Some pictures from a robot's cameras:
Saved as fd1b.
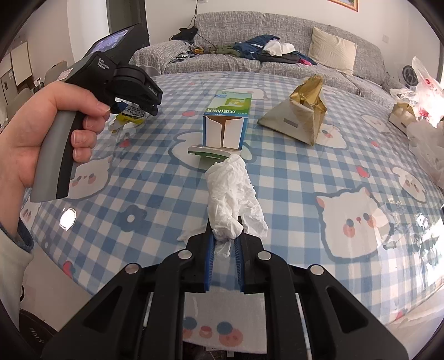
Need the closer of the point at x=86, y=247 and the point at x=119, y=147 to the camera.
point at x=86, y=247
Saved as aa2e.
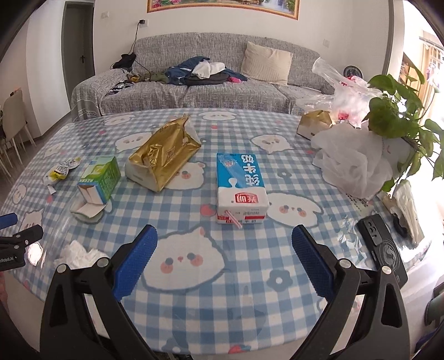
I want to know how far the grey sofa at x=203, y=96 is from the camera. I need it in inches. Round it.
37
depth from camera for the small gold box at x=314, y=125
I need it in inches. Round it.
16
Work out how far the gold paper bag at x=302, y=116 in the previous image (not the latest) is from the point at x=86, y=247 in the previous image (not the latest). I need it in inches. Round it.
11
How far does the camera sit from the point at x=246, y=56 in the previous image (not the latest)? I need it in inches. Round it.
35
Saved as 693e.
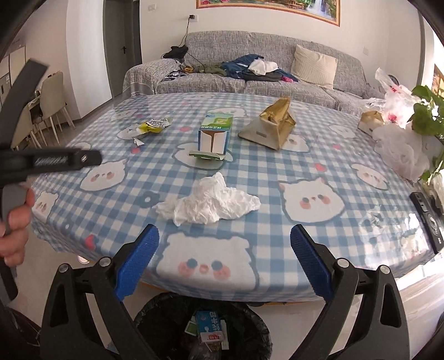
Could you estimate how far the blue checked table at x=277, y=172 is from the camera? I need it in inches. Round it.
10
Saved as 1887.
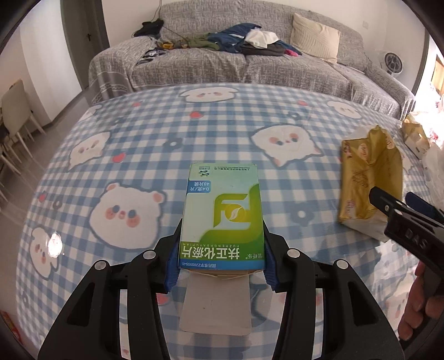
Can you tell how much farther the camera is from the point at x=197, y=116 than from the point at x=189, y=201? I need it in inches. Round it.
7
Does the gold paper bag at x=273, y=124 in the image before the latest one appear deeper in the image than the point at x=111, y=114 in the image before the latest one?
No
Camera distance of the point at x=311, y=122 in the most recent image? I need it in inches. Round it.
11
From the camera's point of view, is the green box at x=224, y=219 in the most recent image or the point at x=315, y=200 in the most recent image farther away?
point at x=315, y=200 in the most recent image
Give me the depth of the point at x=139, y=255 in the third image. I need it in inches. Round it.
3
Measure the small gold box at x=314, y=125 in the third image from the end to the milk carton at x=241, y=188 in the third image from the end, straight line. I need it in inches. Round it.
13
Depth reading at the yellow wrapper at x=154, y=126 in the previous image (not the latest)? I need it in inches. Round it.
12
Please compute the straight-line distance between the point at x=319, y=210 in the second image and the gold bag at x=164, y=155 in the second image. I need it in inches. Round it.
11
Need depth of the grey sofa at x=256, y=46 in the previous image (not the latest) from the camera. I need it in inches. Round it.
49
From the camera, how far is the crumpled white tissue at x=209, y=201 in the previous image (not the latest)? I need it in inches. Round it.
7
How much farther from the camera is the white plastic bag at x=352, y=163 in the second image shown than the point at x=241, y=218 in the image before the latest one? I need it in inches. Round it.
4
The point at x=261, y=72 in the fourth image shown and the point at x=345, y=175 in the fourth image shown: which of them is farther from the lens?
point at x=261, y=72 in the fourth image shown
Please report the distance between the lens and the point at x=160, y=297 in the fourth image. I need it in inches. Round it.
5
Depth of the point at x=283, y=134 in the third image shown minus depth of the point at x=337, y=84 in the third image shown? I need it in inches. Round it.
-36
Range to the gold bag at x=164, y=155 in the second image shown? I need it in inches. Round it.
11
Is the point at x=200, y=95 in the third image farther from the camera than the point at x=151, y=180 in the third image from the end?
Yes
